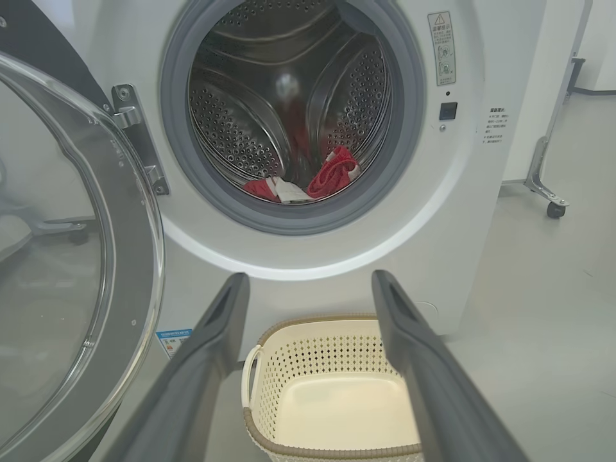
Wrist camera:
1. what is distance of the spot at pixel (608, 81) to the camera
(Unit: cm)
241.9 cm
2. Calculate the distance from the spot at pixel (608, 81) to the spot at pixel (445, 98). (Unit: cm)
320.6 cm
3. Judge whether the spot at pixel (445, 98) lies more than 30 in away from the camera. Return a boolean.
false
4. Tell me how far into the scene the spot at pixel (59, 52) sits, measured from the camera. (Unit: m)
0.247 m
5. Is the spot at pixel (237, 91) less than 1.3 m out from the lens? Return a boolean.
true
